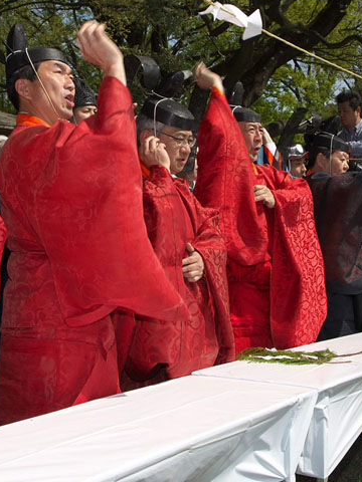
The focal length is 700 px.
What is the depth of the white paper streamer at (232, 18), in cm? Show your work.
Endpoints: (199, 14), (262, 25)
True size ≈ 28.9 cm
Size in pixels = √((262 - 199)² + (25 - 14)²) = 64 px
Distance = focal length × true size / size in pixels = 700 × 28.9 / 64 = 316.1 cm
